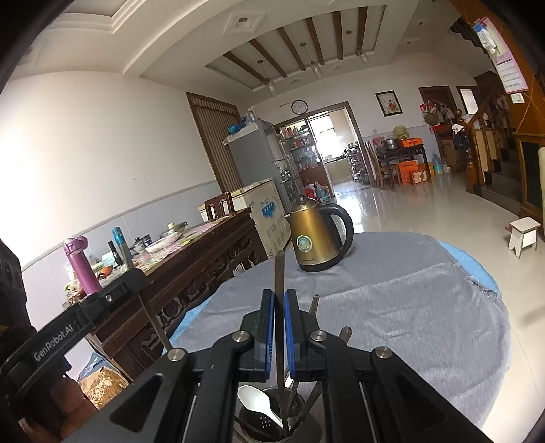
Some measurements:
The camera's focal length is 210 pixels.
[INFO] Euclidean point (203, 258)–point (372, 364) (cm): 78.6
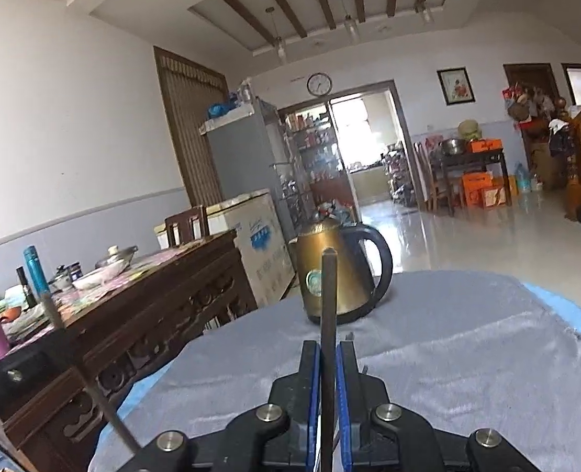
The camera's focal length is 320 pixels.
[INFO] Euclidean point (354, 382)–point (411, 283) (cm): 69.4
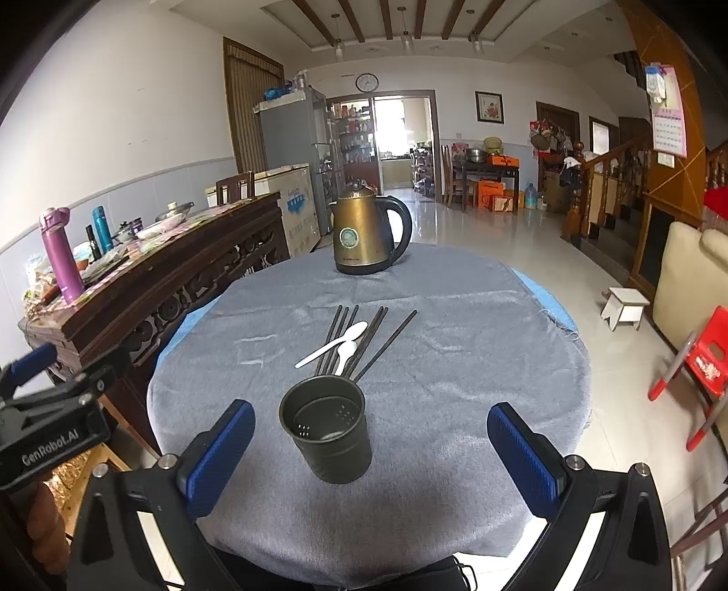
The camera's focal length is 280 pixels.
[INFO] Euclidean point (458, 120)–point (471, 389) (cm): 485.0
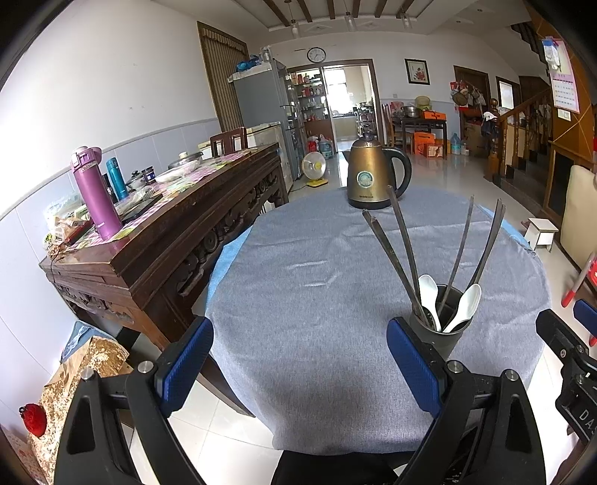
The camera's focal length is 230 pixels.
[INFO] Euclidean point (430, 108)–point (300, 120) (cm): 260.9
